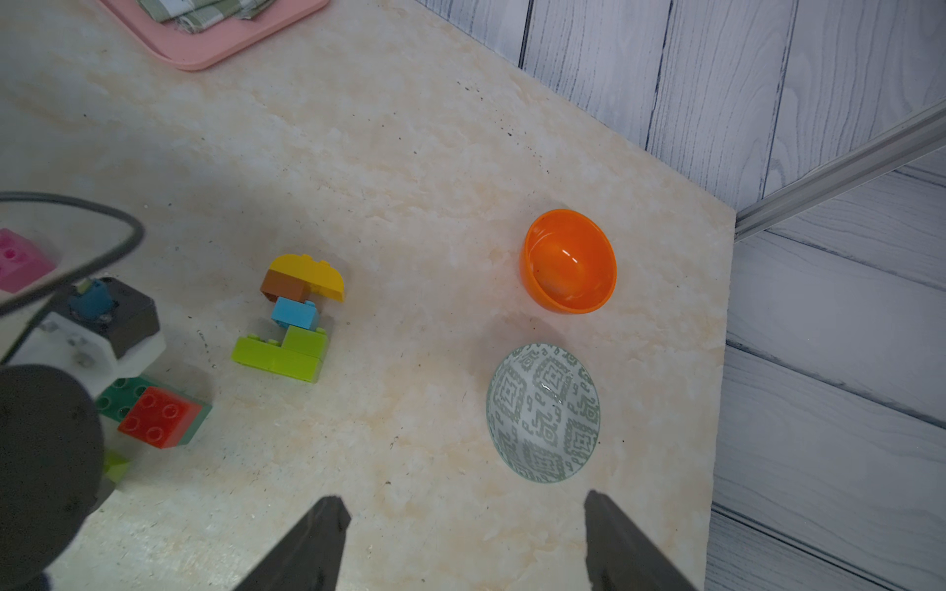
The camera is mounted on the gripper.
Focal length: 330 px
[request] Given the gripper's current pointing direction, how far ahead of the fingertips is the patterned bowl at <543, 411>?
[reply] 7.9 in from the fingertips.
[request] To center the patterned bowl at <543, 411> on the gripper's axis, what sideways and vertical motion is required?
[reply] Shift 3.0 in right and 5.9 in down.
